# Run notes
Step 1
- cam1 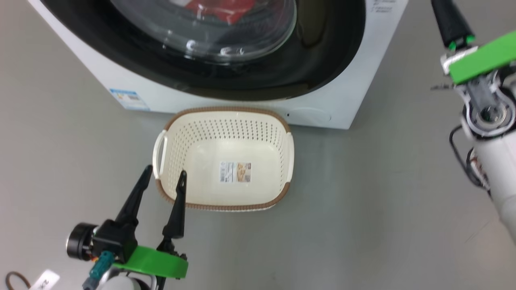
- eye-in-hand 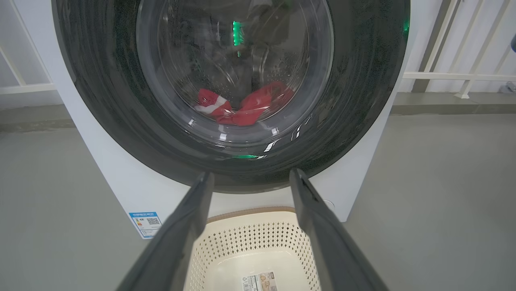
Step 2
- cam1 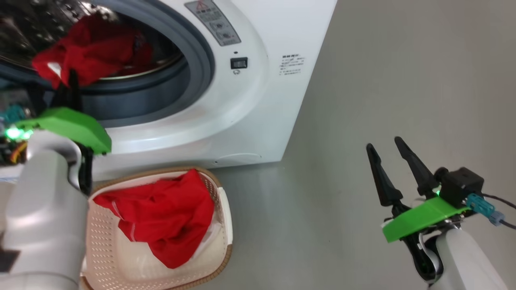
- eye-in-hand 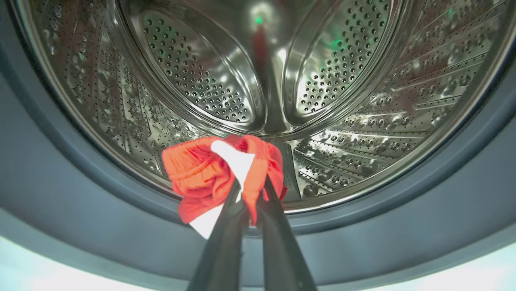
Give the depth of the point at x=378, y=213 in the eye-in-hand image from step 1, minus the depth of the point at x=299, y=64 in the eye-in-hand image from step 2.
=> 23.4 cm.
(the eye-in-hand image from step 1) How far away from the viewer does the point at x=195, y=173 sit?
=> About 36.2 cm.
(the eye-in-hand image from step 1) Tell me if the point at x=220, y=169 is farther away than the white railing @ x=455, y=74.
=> No.
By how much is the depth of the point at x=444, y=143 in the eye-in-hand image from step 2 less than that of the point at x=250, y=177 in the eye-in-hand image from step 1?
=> 21.7 cm.
